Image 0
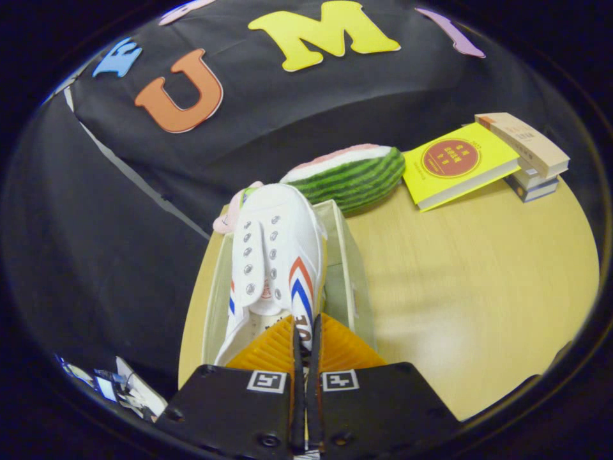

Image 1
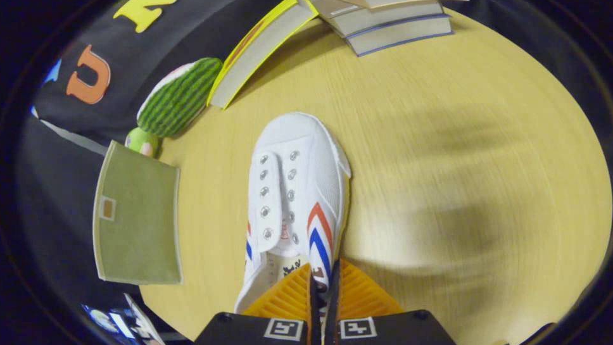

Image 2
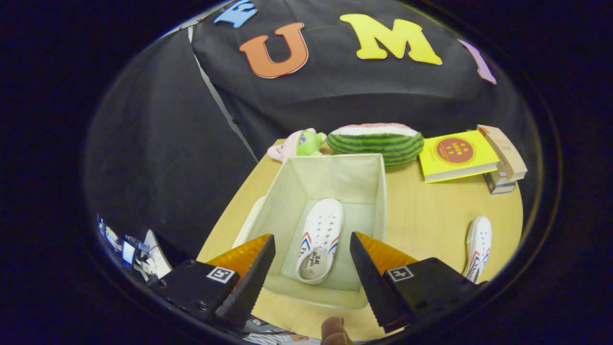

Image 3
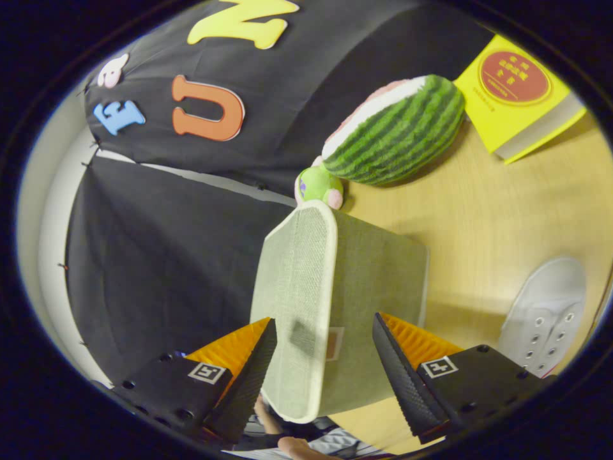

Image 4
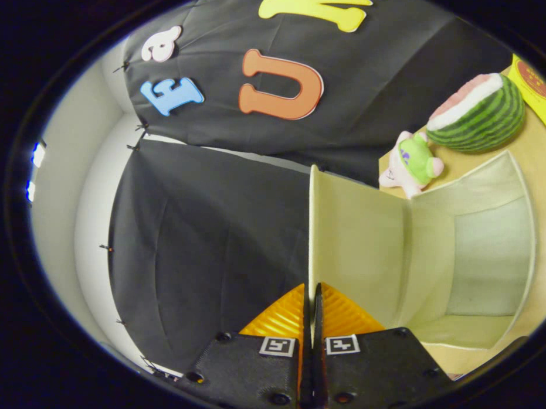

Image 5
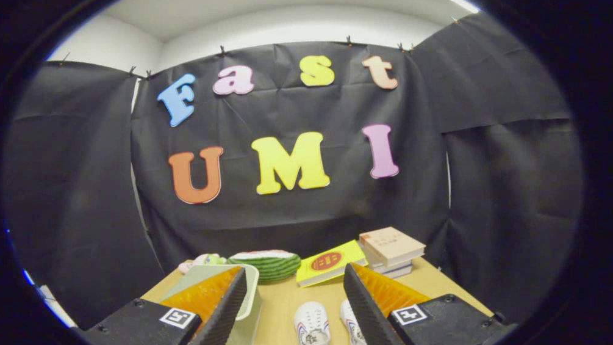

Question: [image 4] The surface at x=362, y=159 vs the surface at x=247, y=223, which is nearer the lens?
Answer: the surface at x=362, y=159

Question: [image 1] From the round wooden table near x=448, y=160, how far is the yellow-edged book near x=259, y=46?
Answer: 29.1 cm

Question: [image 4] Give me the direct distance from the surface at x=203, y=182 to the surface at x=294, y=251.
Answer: 60.6 cm

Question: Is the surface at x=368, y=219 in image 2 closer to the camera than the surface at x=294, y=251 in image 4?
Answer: yes

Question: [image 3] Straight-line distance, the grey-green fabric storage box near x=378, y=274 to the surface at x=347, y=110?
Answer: 49.5 cm

